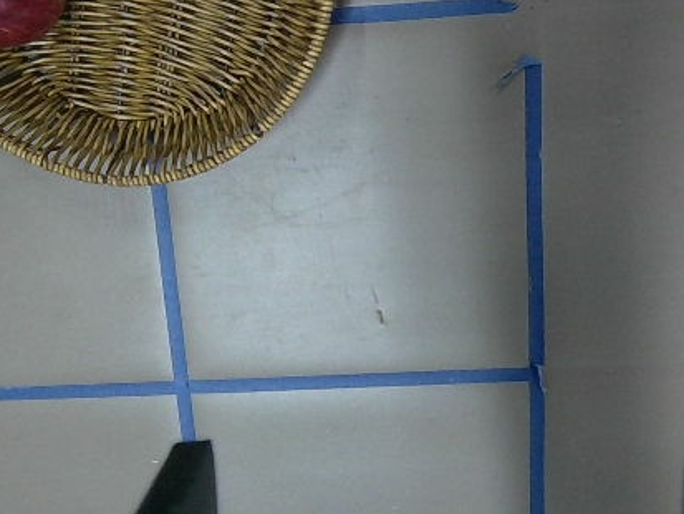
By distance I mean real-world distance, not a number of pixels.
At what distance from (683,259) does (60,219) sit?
40.4 centimetres

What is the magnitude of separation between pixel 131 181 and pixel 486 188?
8.51 inches

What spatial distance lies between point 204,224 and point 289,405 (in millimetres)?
137

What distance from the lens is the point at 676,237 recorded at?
0.479 metres

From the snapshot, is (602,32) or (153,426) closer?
(602,32)

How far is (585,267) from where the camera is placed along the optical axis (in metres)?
0.489

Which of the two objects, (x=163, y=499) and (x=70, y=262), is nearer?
(x=163, y=499)

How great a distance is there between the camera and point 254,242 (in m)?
0.503

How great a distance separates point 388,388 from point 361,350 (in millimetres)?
33

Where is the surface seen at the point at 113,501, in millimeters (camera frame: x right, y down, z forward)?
(-163, 175, 568)

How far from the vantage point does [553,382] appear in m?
0.513

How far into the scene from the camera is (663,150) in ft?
1.521

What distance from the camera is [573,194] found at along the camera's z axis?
47.6 cm

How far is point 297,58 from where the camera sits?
435 mm

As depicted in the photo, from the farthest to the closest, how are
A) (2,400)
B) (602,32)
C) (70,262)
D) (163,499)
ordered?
(2,400), (70,262), (602,32), (163,499)

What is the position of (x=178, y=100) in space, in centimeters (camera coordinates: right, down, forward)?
(-10.1, -9.7, 47.3)

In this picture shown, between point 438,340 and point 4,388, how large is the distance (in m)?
0.302

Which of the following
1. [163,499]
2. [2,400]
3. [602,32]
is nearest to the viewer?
[163,499]

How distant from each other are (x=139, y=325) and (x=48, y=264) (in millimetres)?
72

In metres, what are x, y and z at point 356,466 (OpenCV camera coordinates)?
(0.011, 0.145, 0.544)

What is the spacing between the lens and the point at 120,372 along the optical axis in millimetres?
538

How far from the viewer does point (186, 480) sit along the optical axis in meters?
0.135
